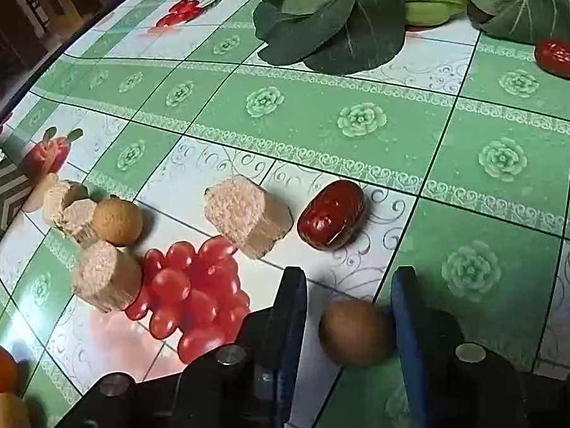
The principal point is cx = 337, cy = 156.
Q1. how far is the red date from the camera along each axis (x right, y down, z forward)? give three numbers in m.
A1. -0.003, 0.011, 0.135

